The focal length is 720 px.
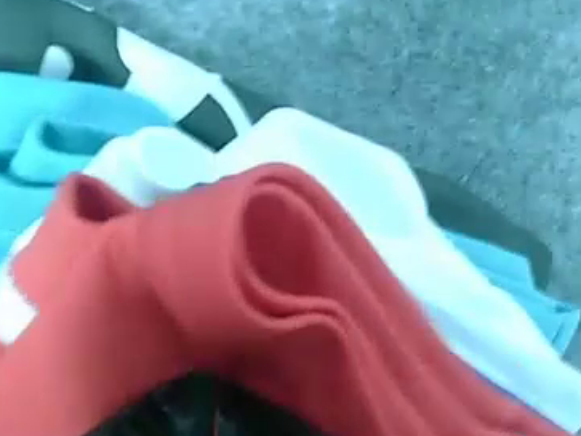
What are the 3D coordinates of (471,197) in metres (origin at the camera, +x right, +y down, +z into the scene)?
(0.050, -0.005, 0.203)

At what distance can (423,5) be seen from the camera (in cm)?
19.9

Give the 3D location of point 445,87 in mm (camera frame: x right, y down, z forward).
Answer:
(42, -35, 203)

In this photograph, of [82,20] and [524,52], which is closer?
[82,20]

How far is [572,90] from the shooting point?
0.212 meters

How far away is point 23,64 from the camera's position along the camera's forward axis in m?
0.155

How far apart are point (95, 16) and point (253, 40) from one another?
41mm

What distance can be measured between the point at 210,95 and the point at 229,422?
84mm

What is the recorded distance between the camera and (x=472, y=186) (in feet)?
0.679

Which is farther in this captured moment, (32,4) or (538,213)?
(538,213)

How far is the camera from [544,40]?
0.209m

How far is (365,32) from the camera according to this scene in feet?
0.643

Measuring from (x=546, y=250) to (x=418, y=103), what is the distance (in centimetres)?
5.5

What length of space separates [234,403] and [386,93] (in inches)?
4.23

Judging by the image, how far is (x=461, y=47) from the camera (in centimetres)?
20.3

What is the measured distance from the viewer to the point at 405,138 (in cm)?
20.1

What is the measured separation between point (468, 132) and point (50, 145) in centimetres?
11.6

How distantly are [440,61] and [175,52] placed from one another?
7.2 cm

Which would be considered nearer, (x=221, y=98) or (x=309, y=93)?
(x=221, y=98)

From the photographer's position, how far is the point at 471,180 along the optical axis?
207mm

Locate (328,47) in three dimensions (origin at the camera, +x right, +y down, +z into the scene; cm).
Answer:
(1.0, -4.4, 19.4)
